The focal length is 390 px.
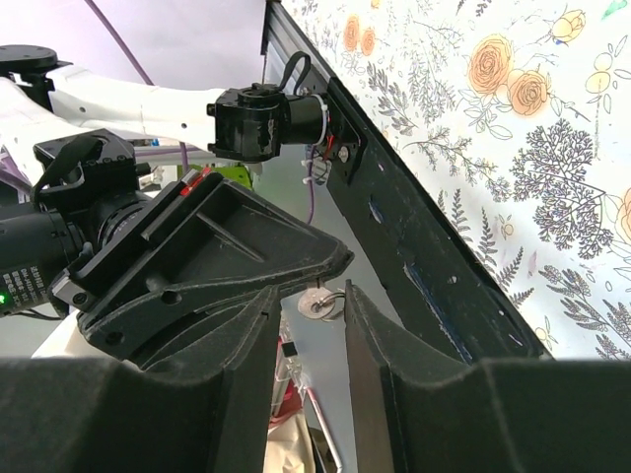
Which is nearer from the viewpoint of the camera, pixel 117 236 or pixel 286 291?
pixel 286 291

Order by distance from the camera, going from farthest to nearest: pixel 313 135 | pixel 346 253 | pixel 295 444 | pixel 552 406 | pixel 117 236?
1. pixel 295 444
2. pixel 313 135
3. pixel 117 236
4. pixel 346 253
5. pixel 552 406

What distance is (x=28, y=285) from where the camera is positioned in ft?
0.72

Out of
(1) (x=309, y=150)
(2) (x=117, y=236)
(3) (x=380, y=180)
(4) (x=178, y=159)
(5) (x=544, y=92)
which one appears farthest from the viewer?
(4) (x=178, y=159)

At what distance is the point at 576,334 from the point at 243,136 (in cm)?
36.4

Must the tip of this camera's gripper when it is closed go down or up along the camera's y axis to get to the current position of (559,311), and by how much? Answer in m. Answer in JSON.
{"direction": "down", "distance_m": 0.026}

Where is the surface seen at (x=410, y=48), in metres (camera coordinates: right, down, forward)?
(0.085, -0.172, 0.345)

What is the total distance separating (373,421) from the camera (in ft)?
0.23

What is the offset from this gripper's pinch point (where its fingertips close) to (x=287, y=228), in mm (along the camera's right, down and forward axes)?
(-12, -25, 33)

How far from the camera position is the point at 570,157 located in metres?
0.23

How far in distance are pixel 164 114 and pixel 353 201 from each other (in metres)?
0.24

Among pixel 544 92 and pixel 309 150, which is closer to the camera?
pixel 544 92

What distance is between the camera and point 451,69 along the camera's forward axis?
30.3cm

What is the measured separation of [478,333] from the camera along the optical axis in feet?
1.02

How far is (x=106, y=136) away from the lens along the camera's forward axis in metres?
0.29

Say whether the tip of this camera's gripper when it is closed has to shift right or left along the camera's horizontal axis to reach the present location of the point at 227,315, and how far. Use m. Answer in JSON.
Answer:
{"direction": "left", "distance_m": 0.041}

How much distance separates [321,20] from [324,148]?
0.16 meters

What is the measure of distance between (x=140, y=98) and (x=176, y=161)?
318mm

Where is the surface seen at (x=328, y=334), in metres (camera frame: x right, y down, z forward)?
(0.020, 0.147, 0.609)

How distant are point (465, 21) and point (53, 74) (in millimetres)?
428

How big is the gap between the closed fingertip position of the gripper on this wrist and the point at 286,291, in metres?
0.02

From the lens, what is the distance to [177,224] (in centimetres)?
19.3

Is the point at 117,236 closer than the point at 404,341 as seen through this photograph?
No

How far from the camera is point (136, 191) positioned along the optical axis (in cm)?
27.8

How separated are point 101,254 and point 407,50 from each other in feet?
1.00

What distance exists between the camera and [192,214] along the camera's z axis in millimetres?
193

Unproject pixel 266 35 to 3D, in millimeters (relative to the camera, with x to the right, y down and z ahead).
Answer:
(-91, -378, 709)
